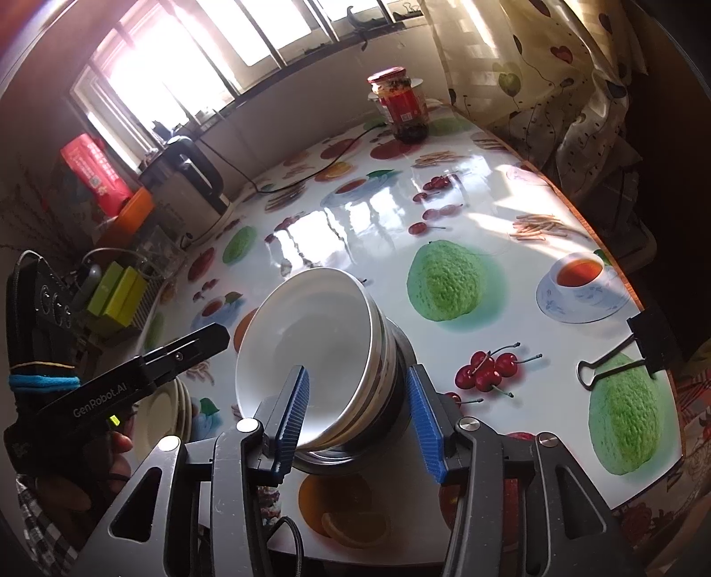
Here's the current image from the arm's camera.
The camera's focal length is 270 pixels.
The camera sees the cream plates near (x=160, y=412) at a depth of 0.28 meters.
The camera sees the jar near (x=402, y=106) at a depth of 0.35 meters.
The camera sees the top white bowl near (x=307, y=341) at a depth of 0.17 meters.
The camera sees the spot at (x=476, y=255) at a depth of 0.24 meters.
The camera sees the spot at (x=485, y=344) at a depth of 0.19 meters.
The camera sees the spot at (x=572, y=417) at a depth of 0.13 meters.
